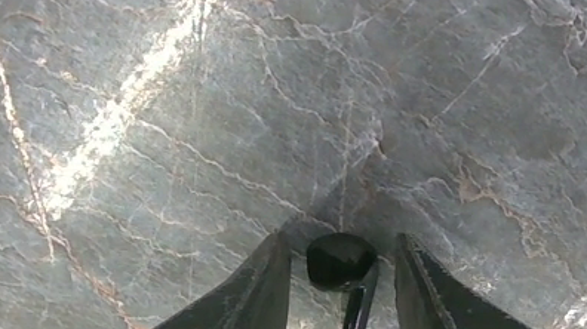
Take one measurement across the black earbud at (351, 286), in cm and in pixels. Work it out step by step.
Physical size: about 1.6 cm
Opposite edges: (314, 286), (375, 286)
Size in the image = 375 - 314 = 61 px
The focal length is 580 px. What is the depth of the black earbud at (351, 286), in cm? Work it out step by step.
Depth = focal length * physical size / size in the image = 580 * 1.6 / 61 = 15.2 cm
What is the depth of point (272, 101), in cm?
14.5
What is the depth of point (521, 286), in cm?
15.6
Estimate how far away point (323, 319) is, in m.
0.16
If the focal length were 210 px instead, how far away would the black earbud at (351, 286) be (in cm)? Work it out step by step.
Depth = focal length * physical size / size in the image = 210 * 1.6 / 61 = 5.5 cm
